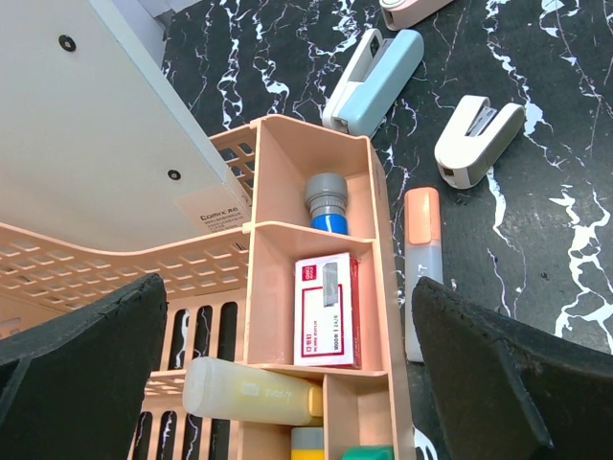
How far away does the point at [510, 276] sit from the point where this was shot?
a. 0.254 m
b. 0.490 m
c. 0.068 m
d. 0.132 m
a
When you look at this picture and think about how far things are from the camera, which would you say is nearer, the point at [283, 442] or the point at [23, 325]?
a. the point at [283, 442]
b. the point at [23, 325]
a
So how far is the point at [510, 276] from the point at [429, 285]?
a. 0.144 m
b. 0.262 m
a
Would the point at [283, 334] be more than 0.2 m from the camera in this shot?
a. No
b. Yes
b
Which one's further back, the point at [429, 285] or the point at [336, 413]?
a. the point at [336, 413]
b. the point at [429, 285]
a
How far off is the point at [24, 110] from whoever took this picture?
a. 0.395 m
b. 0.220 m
b
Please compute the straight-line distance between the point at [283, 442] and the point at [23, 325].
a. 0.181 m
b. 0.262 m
b
